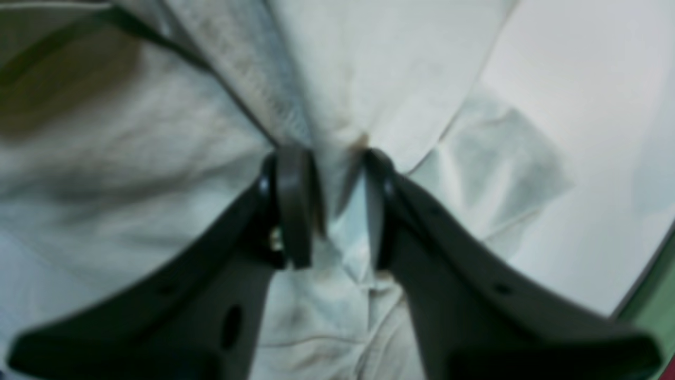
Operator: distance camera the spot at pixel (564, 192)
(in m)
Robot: 0.167 m
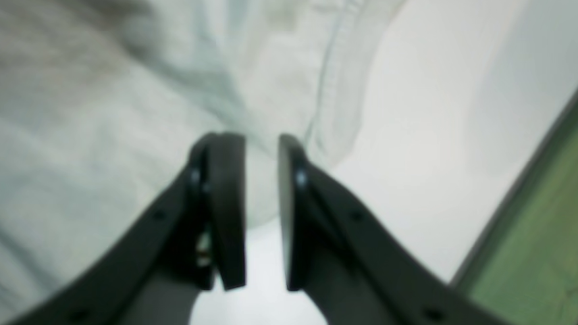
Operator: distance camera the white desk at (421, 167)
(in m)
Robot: 0.235 m
